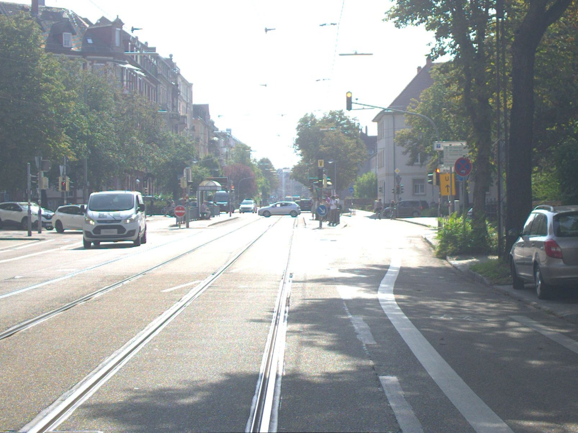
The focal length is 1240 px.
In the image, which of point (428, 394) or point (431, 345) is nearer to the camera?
point (428, 394)

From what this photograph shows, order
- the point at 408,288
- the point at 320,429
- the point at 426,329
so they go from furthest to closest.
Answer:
1. the point at 408,288
2. the point at 426,329
3. the point at 320,429

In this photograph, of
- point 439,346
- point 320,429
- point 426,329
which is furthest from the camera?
point 426,329

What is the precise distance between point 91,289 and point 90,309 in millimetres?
4365

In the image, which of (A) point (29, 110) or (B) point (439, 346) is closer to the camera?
(B) point (439, 346)

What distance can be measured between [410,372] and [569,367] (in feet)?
6.06

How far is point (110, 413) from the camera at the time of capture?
8732 millimetres

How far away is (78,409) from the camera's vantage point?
30.0ft

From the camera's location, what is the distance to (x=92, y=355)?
12013 millimetres

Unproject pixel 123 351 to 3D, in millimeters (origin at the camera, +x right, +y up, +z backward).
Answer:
(-1677, -1354, -12528)

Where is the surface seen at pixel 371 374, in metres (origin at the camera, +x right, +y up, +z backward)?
(0.72, -1.38, -10.85)

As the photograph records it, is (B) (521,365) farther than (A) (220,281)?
No

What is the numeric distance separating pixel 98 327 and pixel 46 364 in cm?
342

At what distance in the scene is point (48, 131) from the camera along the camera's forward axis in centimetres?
7770

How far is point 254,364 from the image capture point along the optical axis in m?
11.4

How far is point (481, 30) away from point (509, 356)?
21.5 meters

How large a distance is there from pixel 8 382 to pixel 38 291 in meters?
10.9

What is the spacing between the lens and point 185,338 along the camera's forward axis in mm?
13449

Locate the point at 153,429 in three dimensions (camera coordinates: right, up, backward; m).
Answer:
(-0.90, -1.41, -8.24)

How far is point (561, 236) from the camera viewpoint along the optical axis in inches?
771

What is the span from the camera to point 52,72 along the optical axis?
252ft

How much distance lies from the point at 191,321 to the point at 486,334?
12.1 ft

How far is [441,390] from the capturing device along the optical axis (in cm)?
1006
